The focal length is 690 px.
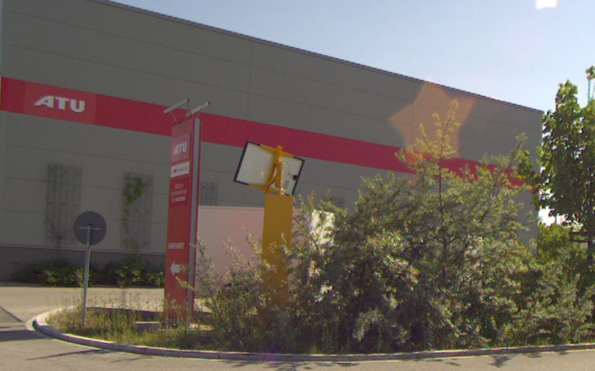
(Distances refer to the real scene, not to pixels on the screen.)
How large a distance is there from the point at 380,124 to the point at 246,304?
1942 centimetres

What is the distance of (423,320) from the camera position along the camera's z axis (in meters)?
10.6

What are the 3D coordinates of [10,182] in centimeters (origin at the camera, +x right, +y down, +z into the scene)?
(-899, -4, 2249)

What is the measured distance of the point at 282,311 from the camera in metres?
9.79

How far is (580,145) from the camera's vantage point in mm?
14044

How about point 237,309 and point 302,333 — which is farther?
point 237,309

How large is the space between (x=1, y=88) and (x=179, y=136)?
12.4 meters

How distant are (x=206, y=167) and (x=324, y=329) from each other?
16329 millimetres

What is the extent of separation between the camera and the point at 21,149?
22.8m

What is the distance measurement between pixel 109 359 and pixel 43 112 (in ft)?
52.2

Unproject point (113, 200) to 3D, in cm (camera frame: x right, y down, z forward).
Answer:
(-624, 56, 2409)

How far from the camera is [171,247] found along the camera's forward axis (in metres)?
12.6

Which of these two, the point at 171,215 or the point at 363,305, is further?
the point at 171,215

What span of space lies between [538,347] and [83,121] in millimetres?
17638

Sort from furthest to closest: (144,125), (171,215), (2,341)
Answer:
(144,125) → (171,215) → (2,341)

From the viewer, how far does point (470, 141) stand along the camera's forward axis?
32.8m

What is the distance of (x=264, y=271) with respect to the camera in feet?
36.9

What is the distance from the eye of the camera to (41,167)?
75.4 feet

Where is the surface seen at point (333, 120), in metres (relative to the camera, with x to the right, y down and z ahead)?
(1.50, -2.55, 28.86)

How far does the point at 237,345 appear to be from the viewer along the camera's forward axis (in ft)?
33.2

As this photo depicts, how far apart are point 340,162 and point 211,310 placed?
1839cm

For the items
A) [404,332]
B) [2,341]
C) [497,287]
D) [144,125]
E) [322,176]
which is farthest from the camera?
[322,176]

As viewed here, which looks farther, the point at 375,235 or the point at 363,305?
the point at 363,305
